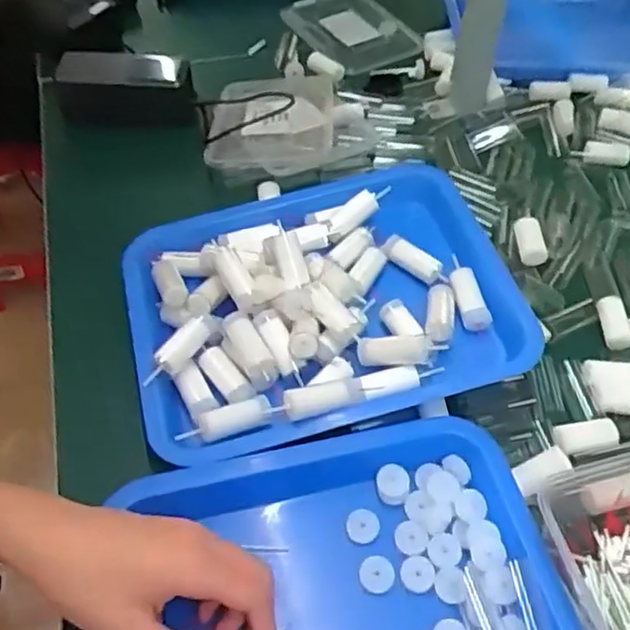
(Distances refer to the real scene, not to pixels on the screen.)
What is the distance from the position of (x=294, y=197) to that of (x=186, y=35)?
394 mm

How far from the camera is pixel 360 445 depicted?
43.6cm

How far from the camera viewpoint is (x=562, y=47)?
2.584 feet

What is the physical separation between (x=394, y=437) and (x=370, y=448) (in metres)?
0.02

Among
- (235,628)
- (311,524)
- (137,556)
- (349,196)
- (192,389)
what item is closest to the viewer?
(137,556)

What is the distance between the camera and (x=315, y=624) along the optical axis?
394 millimetres

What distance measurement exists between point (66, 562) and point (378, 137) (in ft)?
1.57

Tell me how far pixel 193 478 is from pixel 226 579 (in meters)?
0.09

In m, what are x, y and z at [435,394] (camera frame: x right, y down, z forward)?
(0.081, 0.054, 0.444)

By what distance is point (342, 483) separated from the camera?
43.6 cm

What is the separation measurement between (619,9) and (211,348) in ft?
2.48

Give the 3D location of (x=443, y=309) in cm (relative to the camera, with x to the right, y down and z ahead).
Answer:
(9.0, -0.4, 46.5)

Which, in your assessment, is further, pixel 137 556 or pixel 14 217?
pixel 14 217

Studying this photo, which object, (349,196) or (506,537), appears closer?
(506,537)

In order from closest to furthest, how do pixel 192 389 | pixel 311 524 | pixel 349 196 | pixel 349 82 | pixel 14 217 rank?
pixel 311 524
pixel 192 389
pixel 349 196
pixel 349 82
pixel 14 217

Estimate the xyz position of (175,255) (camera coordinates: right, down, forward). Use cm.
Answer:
(-11.3, -4.8, 53.6)

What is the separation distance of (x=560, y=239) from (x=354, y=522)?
318 mm

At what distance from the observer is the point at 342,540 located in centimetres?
42.0

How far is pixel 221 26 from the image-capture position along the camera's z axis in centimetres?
83.5

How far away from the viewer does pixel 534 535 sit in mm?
412

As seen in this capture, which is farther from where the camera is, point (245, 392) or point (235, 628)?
point (245, 392)

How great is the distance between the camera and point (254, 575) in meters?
0.35

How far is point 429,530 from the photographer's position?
1.380 ft
